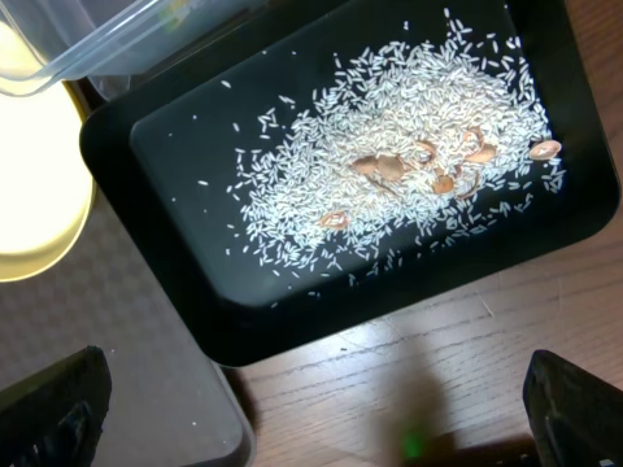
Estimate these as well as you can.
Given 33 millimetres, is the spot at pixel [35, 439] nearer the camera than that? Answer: no
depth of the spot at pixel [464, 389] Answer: 321 millimetres, roughly.
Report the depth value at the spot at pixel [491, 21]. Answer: Approximately 239 millimetres.
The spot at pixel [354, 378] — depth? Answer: The depth is 328 millimetres.
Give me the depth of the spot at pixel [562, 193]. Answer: 264 millimetres from the camera.
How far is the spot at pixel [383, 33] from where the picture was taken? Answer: 247 millimetres or so.
